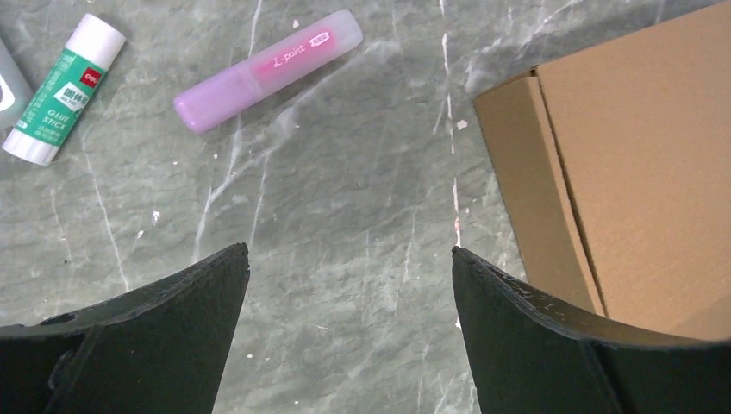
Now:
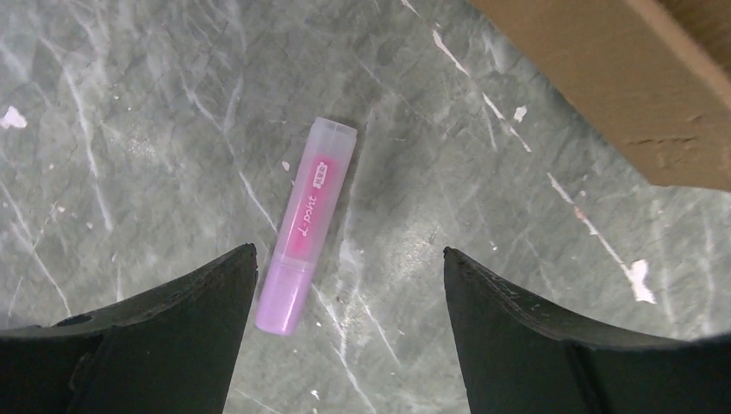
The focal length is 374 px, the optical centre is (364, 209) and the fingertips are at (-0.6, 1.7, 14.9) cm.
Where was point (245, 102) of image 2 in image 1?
out of view
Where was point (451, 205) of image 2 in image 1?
[381, 146]
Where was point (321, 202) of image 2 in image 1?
[306, 56]
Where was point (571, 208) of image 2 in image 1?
[454, 215]
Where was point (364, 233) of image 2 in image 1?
[309, 114]
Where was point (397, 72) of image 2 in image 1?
[409, 35]
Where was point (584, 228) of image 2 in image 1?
[453, 237]
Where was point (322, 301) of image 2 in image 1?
[235, 140]
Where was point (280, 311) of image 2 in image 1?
[205, 106]
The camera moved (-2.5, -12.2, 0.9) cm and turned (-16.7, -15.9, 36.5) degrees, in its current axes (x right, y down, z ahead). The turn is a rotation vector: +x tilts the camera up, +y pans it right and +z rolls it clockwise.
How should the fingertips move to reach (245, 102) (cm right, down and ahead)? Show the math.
Same point in image 1: out of view, so can't triangulate
Depth ≈ 18.9 cm
Right of the camera = (x - centre x) · depth / focal length = (245 - 364) · 18.9 / 374 = -6.0 cm
Down from the camera = (y - centre y) · depth / focal length = (102 - 209) · 18.9 / 374 = -5.4 cm
From the fingertips = (right, down, depth) - fingertips = (-6.0, -5.4, 18.9) - (-0.6, 1.7, 14.9) = (-5.4, -7.1, 4.0) cm
Between the fingers? no
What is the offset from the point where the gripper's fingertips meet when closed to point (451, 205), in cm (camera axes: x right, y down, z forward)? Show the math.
Same point in image 1: (381, 146)
Lens distortion: small
With the camera's turn undone = (381, 146) rotated by (16.7, 15.9, -36.5) degrees = (404, -5)
Parallax in y = -5 - 205 = -210 px
Pixels from centre = -5 - 209 = -214 px
Depth = (focal length · move down - pixels from centre · move ahead) / parallax = (374 · (-12.2) - (-214) · 0.9) / (-210) = (-4562.8 - (-192.6)) / (-210) = -4370.2 / (-210) = 20.8 cm
Right of the camera = (x - centre x) · depth / focal length = (451 - 364) · 20.8 / 374 = 4.8 cm
Down from the camera = (y - centre y) · depth / focal length = (205 - 209) · 20.8 / 374 = -0.2 cm
From the fingertips = (right, down, depth) - fingertips = (4.8, -0.2, 20.8) - (-0.6, 1.7, 14.9) = (5.4, -1.9, 5.9) cm
Between the fingers? no
